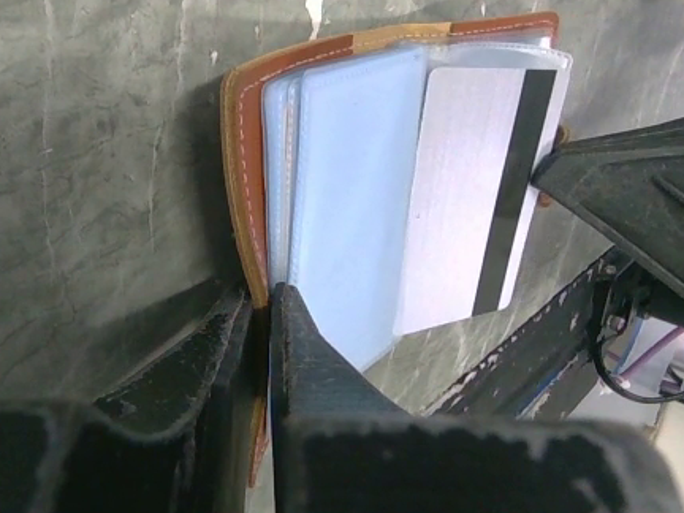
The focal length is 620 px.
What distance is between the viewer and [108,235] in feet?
0.410

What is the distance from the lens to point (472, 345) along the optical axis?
0.964ft

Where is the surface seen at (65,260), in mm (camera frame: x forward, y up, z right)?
(119, -1, -55)

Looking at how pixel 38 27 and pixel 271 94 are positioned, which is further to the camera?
pixel 271 94

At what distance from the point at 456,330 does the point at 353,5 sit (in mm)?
158

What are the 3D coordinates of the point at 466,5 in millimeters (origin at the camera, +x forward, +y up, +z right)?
(200, 81, 40)

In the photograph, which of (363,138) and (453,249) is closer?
(363,138)

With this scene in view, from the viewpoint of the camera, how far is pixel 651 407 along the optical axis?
31.32 inches

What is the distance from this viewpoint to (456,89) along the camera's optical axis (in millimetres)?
174

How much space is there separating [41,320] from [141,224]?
0.028 meters

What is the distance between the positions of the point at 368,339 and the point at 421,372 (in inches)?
3.06

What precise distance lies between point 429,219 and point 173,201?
0.280ft

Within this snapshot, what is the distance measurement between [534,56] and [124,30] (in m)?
0.123

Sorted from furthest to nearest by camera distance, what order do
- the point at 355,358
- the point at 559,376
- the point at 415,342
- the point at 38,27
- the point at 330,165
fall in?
the point at 559,376 > the point at 415,342 > the point at 355,358 > the point at 330,165 > the point at 38,27

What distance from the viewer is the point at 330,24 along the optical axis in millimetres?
155

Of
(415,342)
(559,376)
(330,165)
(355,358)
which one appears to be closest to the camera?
(330,165)

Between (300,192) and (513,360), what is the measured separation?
237 millimetres

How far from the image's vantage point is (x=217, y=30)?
0.129 meters

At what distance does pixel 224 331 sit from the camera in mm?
115

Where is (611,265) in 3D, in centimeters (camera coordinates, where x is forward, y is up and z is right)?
(41.9, -0.5, 17.5)

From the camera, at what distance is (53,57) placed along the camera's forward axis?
0.104 metres

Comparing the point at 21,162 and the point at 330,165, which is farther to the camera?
the point at 330,165

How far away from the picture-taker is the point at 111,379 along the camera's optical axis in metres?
0.138
